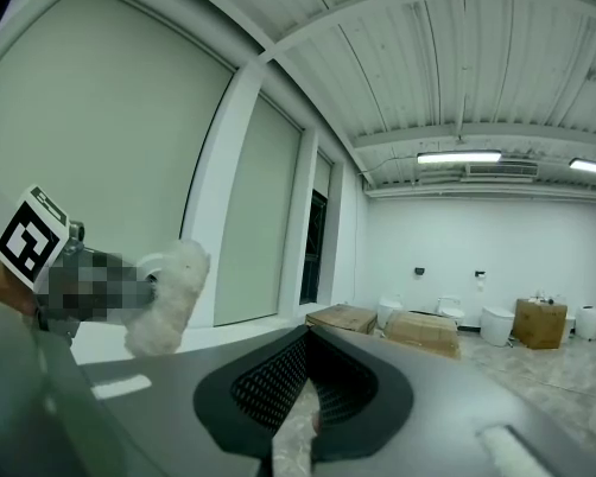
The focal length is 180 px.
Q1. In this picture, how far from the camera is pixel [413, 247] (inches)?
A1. 111.4 in

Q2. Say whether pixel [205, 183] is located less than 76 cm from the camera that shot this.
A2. no

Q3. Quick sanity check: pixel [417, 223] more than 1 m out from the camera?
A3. yes

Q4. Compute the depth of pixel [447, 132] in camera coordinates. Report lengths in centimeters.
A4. 150.2 cm

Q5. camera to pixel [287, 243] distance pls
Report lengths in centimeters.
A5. 176.2 cm

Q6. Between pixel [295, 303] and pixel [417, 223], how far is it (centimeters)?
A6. 266.1 cm

